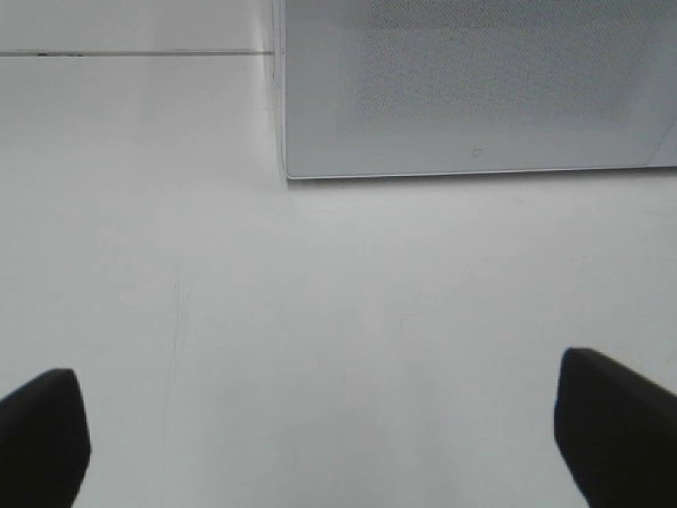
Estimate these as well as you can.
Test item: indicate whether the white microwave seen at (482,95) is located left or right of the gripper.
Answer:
For the white microwave seen at (482,95), it's right.
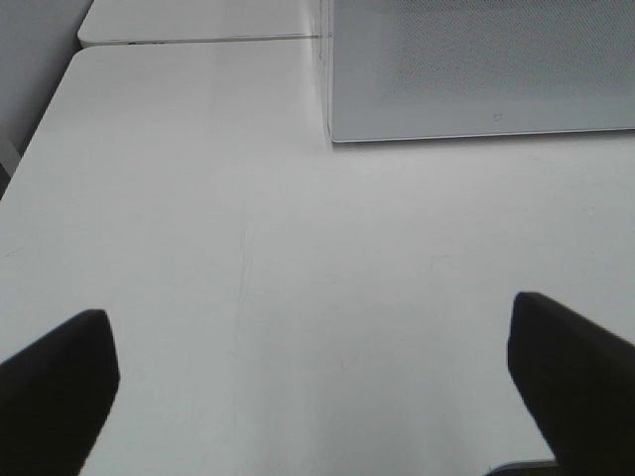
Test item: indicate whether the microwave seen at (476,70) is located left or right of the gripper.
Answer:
For the microwave seen at (476,70), it's right.
